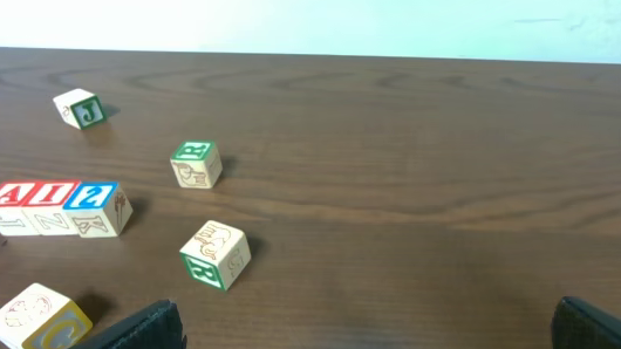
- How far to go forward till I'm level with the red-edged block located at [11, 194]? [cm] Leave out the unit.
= 18
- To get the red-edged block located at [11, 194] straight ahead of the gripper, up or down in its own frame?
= down
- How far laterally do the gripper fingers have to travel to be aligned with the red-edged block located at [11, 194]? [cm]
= left: 26
